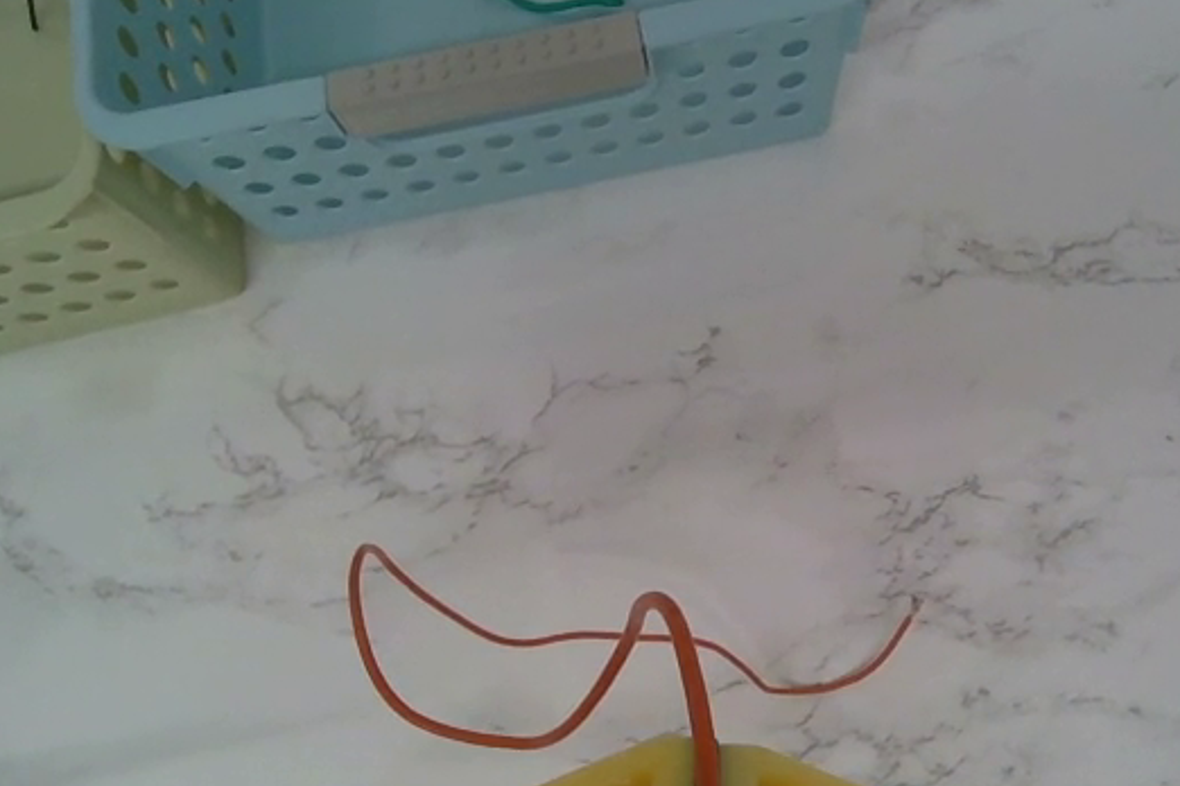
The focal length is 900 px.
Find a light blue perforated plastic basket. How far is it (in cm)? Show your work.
Position in the image: (724, 71)
Opposite edges: (75, 68), (839, 68)
Size in the image = 839 - 75 = 764 px
Physical size ≈ 20.2 cm
Depth = focal length * physical size / size in the image = 900 * 20.2 / 764 = 23.8 cm
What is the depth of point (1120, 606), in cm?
25.6
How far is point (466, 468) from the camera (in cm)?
28.2
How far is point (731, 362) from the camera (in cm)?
28.3
